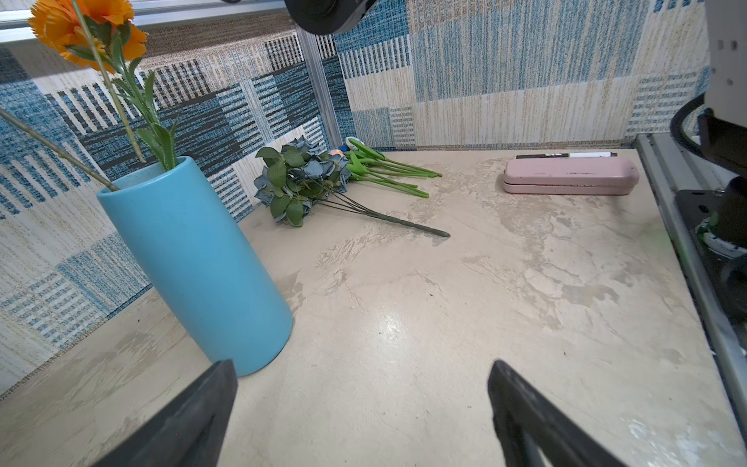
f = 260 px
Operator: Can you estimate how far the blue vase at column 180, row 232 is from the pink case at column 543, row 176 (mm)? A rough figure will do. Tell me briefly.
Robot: Approximately 490 millimeters.
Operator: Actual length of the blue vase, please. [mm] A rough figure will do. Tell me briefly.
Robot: 224 millimeters or so.
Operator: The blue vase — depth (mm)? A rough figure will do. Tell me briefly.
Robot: The camera is 216 millimeters from the blue vase.
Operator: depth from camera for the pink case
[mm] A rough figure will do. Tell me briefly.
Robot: Close to 415 millimeters.
